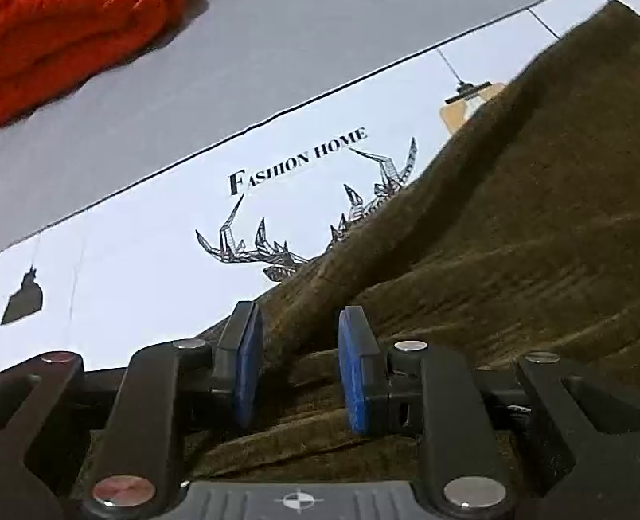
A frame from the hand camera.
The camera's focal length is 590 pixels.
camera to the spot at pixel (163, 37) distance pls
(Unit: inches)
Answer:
~31.6 inches.
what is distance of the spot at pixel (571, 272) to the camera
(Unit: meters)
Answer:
~0.325 meters.
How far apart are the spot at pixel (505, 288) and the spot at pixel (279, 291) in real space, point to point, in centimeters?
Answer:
~14.9 centimeters.
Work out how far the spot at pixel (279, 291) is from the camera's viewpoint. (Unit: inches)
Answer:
~15.8 inches.
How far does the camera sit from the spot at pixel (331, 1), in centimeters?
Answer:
~66.6 centimeters.
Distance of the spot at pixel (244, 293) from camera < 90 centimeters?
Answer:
Yep.
